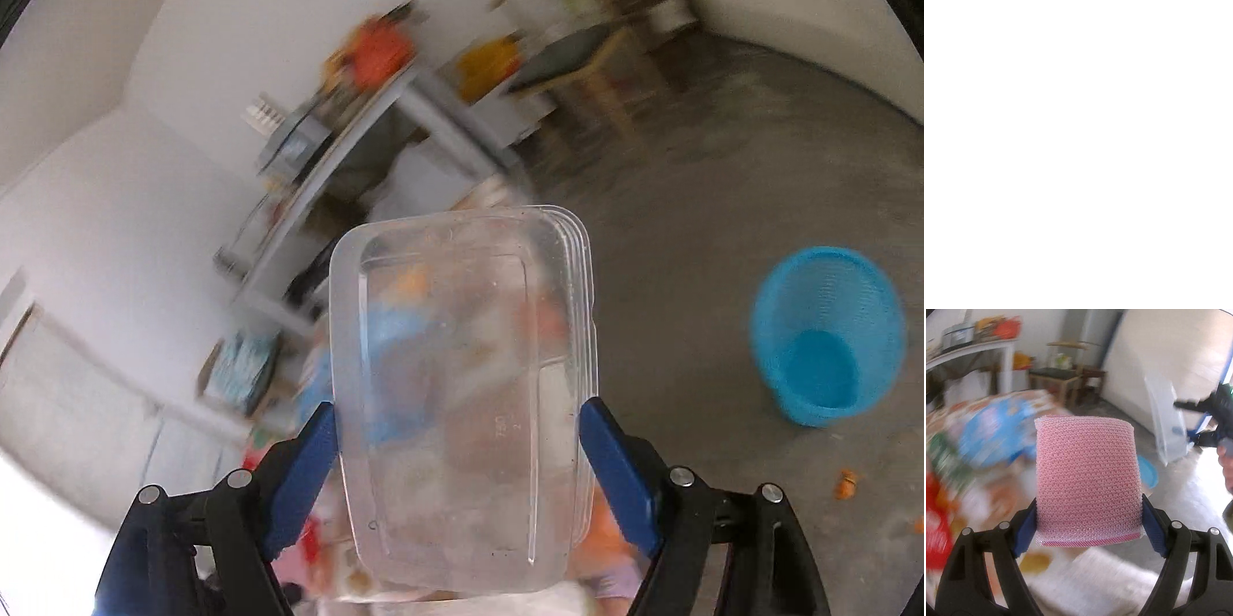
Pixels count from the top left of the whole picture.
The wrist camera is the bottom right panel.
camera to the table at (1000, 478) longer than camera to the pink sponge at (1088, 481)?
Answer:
yep
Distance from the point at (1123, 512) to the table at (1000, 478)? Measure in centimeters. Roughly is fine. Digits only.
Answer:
21
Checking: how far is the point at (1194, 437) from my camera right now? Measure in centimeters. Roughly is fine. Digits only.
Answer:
22
